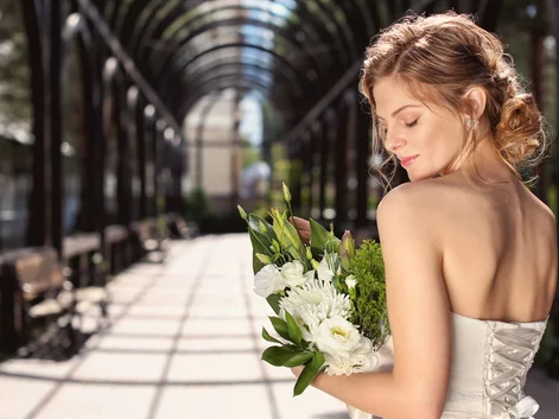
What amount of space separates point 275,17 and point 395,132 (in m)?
16.6

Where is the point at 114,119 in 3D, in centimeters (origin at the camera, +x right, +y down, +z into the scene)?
(-293, -160, 1451)

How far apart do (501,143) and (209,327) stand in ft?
22.7

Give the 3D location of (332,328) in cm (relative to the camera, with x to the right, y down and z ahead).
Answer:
(9, 19, 131)

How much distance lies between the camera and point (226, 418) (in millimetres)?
4656

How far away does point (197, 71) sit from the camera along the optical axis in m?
24.0

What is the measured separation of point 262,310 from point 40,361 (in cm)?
345

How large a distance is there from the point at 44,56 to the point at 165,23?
777 centimetres

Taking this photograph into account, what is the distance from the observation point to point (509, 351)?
133 cm

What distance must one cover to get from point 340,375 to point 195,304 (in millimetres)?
8544

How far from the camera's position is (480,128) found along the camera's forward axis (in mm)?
1321

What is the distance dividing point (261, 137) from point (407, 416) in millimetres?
34650

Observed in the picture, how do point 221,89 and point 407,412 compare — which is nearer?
point 407,412

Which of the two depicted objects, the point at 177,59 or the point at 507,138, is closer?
the point at 507,138

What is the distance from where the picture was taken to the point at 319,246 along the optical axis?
145 cm

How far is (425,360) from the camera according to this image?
1.18 meters

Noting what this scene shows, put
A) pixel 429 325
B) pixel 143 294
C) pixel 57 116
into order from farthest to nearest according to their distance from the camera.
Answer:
pixel 143 294, pixel 57 116, pixel 429 325

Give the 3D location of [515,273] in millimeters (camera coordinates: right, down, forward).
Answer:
(378, 103, 1287)

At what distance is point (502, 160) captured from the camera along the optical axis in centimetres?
137

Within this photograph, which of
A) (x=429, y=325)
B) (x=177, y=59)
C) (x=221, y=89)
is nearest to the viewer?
(x=429, y=325)

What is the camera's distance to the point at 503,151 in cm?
140

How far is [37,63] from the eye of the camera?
301 inches

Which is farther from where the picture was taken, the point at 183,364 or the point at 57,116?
the point at 57,116
